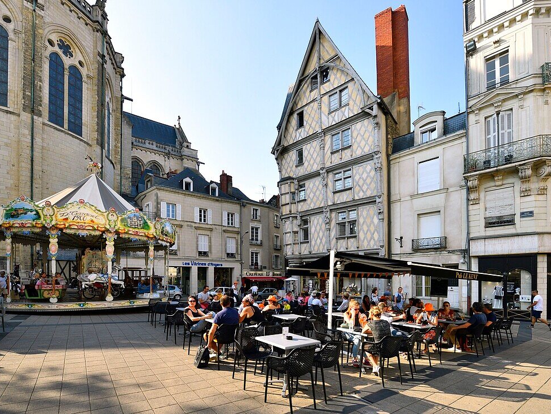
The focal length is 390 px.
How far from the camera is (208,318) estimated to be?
25.5 ft

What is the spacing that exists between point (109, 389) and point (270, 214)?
32.1 meters

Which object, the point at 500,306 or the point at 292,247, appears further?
the point at 292,247

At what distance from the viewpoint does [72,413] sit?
4.63 m

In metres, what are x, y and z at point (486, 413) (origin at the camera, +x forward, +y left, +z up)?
(4.90, -2.64, -2.58)

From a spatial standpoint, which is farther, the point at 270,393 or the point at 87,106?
the point at 87,106

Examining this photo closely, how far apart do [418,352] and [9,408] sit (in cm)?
707

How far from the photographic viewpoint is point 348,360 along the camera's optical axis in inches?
295

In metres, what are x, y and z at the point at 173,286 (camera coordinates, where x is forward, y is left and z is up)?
(24.69, 6.43, -5.01)

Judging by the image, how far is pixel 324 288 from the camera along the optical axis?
945 inches

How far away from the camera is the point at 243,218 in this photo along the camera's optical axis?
35096mm

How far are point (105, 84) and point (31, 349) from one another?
24.8 meters

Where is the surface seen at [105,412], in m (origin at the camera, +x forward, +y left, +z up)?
(4.72, 2.05, -2.46)

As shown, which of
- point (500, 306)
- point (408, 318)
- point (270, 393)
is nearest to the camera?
point (270, 393)

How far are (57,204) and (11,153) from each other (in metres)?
8.80

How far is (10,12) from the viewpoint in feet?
71.7

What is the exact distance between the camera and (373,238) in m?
20.6

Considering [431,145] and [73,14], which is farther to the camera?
[73,14]

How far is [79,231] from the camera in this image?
14943 millimetres

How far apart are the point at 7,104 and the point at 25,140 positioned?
215 centimetres

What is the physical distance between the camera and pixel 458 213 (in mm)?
17353

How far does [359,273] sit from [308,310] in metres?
2.08

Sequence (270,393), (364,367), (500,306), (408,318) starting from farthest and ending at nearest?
(500,306), (408,318), (364,367), (270,393)
